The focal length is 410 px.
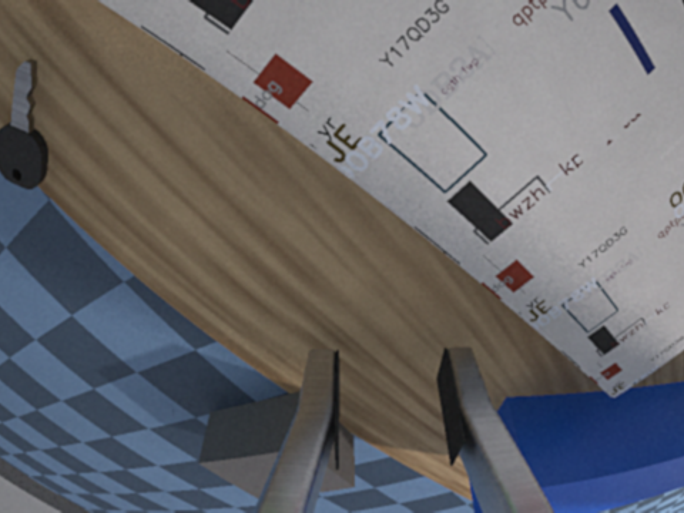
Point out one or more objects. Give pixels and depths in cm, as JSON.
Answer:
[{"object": "key", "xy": [22, 136], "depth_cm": 8.4}, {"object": "block", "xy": [258, 441], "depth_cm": 13.9}]

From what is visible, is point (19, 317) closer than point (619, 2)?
No

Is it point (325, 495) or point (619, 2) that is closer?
point (619, 2)

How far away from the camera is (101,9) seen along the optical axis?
70mm

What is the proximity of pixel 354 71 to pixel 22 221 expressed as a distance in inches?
4.52

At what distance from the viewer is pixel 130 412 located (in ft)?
0.561

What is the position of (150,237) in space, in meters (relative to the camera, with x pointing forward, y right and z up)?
(0.108, -0.054, 0.005)

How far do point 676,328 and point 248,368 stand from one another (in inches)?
6.09

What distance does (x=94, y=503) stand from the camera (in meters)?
0.293

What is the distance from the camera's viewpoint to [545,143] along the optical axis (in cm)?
7.4

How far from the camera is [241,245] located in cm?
11.0

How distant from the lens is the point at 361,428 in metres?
0.166

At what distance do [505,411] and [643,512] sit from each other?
44.1 cm

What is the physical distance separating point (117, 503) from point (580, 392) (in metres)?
0.361

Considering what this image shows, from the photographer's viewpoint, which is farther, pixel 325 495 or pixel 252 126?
pixel 325 495

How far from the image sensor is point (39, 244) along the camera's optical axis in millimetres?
112

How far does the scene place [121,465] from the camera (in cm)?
21.7

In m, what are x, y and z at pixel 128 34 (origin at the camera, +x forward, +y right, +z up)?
(0.075, -0.048, 0.049)
